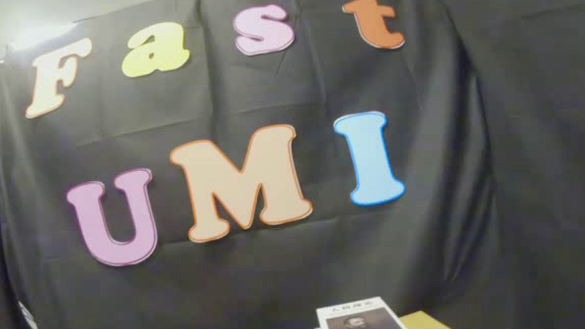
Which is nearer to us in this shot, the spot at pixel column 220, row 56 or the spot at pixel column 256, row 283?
spot at pixel column 256, row 283

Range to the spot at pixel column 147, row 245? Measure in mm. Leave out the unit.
968

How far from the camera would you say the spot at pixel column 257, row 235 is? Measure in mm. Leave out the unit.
989

